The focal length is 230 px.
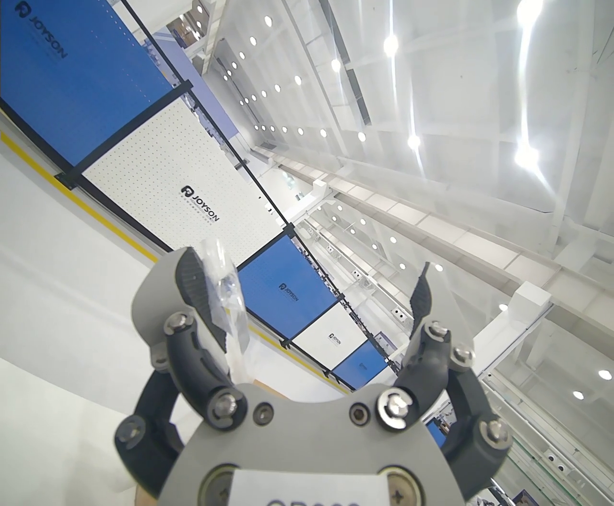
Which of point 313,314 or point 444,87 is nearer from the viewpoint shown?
point 313,314

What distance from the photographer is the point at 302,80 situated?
11.475 m

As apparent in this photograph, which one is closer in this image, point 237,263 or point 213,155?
point 213,155

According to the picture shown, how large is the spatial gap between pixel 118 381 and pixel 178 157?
1.615m

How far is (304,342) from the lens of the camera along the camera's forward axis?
3428 millimetres

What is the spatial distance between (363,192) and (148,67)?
12.227 metres

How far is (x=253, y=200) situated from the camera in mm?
2219

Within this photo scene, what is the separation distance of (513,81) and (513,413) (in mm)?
12773

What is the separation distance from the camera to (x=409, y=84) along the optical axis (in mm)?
7678

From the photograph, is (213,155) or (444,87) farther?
(444,87)

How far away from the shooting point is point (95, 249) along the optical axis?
1445mm

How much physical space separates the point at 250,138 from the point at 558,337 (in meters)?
19.817

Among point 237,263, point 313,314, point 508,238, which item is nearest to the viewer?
point 237,263

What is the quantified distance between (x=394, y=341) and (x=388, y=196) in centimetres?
722.3

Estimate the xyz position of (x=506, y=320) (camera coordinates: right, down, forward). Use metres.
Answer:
(6.198, 2.188, 7.117)

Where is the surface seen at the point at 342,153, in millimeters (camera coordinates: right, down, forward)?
(1601, -5640, 12927)

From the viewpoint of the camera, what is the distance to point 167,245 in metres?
2.099

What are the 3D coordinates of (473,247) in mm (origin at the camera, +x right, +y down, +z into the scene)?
(5827, -179, 8246)

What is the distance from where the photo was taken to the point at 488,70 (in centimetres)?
566.1

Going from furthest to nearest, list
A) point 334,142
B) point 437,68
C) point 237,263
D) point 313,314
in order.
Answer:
point 334,142 → point 437,68 → point 313,314 → point 237,263

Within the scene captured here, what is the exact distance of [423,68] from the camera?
6.979 metres

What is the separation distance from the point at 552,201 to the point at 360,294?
28.073 feet

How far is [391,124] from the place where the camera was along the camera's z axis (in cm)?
937.8
